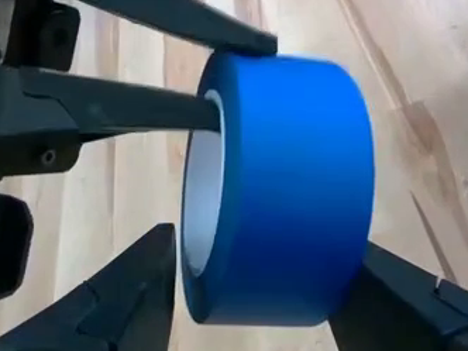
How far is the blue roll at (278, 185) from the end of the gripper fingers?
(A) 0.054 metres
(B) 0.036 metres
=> B
